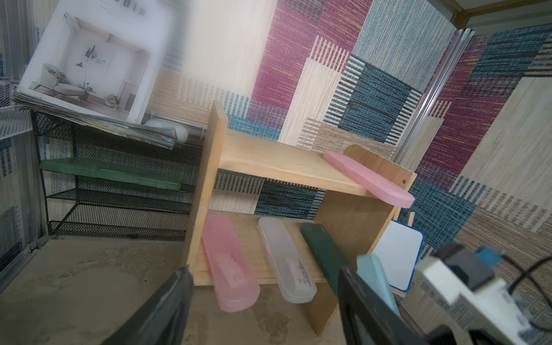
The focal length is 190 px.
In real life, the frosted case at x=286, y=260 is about 214 millimeters long.
